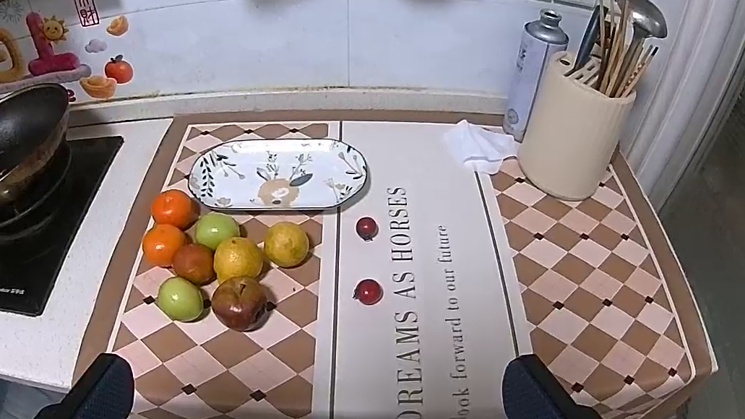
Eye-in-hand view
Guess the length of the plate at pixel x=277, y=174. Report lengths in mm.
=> ~282 mm.
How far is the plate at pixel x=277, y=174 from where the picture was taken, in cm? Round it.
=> ~70 cm.
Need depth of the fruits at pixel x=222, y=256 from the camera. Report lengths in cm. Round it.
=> ~55 cm.
